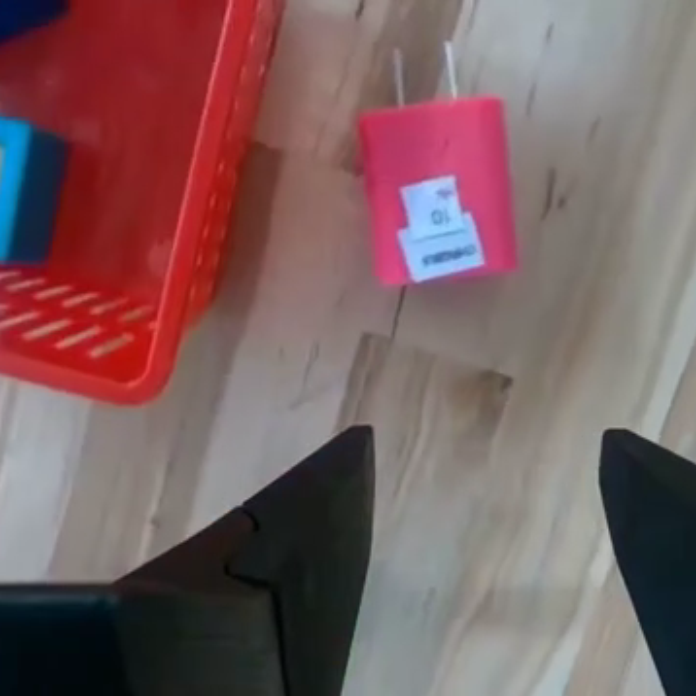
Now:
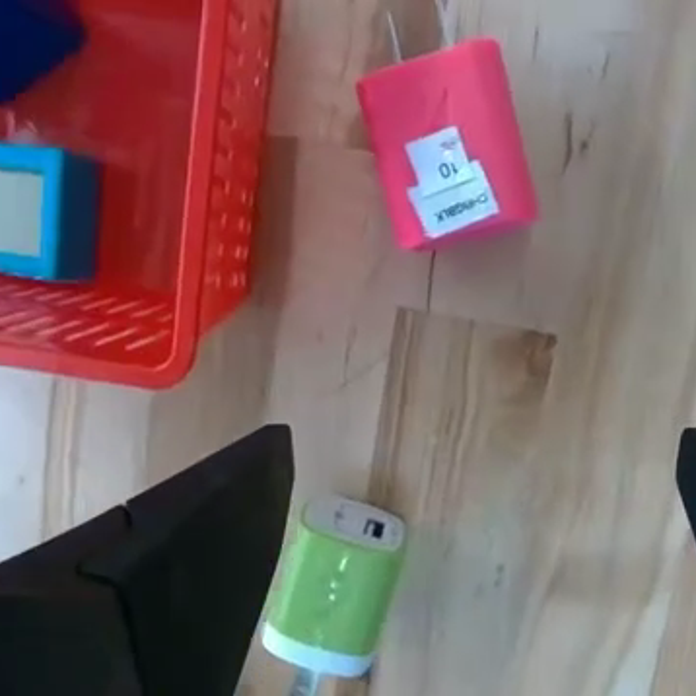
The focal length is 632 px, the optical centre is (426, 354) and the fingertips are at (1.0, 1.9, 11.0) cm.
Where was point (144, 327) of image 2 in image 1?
[105, 328]
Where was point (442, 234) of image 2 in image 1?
[426, 278]
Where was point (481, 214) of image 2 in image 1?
[466, 265]
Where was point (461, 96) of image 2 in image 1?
[462, 148]
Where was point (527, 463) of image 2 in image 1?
[470, 495]
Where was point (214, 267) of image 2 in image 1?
[194, 276]
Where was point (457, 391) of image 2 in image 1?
[411, 420]
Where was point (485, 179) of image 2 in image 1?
[475, 232]
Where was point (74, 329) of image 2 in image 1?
[30, 324]
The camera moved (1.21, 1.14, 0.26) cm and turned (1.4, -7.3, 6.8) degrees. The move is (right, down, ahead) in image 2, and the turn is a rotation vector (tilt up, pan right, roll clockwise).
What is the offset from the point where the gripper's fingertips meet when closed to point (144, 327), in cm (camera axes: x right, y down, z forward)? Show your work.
In image 1: (105, 328)
Lens distortion: small
Without the rotation = (105, 328) rotated by (-1.4, 7.3, -6.8) degrees = (201, 376)
Parallax in x = 201 − 144 = 57 px
Pixels from centre = 201 − 426 = -225 px
Depth = (focal length × move right − pixels from centre × move ahead) / parallax = (632 × 1.21 − (-225) × 0.26) / 57 = (764.72 − (-58.5)) / 57 = 823.22 / 57 = 14.4 cm
Right of the camera = (x − centre x) × depth / focal length = (144 − 426) × 14.4 / 632 = -6.4 cm
Down from the camera = (y − centre y) × depth / focal length = (327 − 354) × 14.4 / 632 = -0.6 cm
From the fingertips = (right, down, depth) − fingertips = (-6.4, -0.6, 14.4) − (1.0, 1.9, 11.0) = (-7.4, -2.5, 3.4) cm
If I closed now, would that point be between the fingertips? no
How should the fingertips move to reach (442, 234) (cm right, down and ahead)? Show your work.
In image 1: (426, 278)
Lens distortion: small
Without the rotation = (426, 278) rotated by (-1.4, 7.3, -6.8) degrees = (498, 289)
Parallax in x = 498 − 442 = 56 px
Pixels from centre = 498 − 426 = 72 px
Depth = (focal length × move right − pixels from centre × move ahead) / parallax = (632 × 1.21 − 72 × 0.26) / 56 = (764.72 − 18.72) / 56 = 746 / 56 = 13.3 cm
Right of the camera = (x − centre x) × depth / focal length = (442 − 426) × 13.3 / 632 = 0.3 cm
Down from the camera = (y − centre y) × depth / focal length = (234 − 354) × 13.3 / 632 = -2.5 cm
From the fingertips = (right, down, depth) − fingertips = (0.3, -2.5, 13.3) − (1.0, 1.9, 11.0) = (-0.7, -4.4, 2.3) cm
If I closed now, would that point be between the fingertips? no
